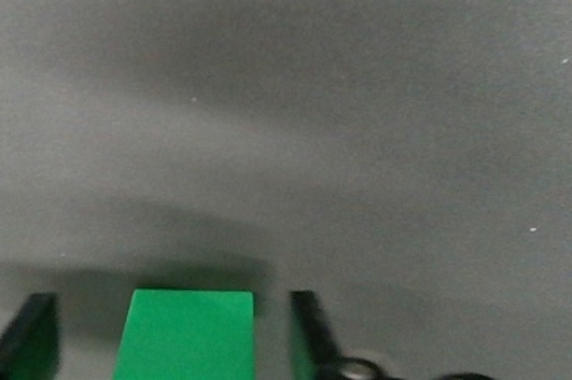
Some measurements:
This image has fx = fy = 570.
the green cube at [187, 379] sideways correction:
Right by 5 millimeters
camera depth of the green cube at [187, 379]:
133 millimeters
